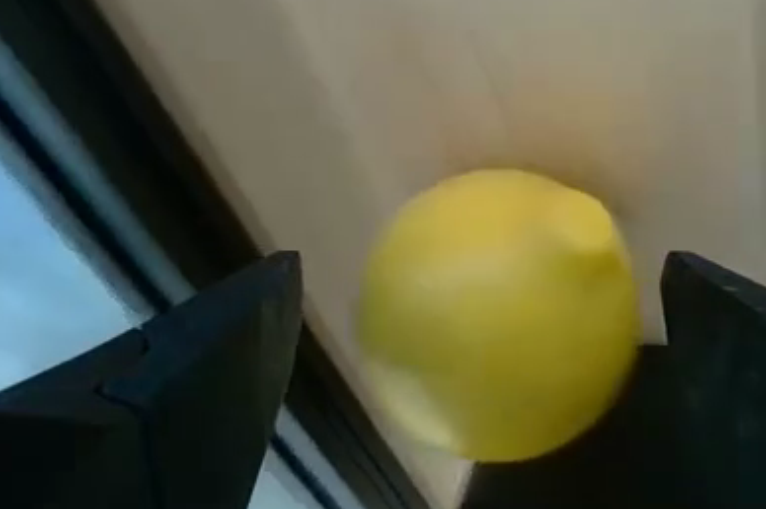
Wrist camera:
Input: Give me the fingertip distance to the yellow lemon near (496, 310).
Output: 1.5 centimeters.
